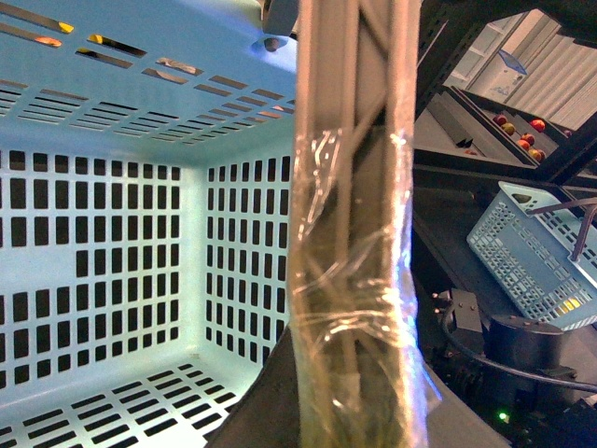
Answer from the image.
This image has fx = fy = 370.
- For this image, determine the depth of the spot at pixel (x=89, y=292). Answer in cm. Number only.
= 30.4
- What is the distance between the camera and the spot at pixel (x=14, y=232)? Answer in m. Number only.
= 0.318
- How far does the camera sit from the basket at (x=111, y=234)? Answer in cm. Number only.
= 31.2
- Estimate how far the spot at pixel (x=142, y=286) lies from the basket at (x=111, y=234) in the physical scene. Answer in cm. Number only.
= 5.5
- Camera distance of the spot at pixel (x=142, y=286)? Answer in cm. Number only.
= 33.6
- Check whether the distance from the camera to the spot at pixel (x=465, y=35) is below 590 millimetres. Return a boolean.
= false
